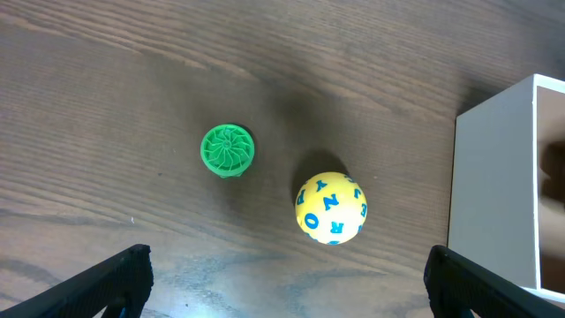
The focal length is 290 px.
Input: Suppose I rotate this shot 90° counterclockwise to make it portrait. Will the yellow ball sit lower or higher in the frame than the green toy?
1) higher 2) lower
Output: 1)
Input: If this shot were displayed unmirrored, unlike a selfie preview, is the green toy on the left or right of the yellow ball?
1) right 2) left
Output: 2)
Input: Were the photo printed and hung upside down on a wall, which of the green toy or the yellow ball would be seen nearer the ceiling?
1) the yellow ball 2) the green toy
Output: 1)
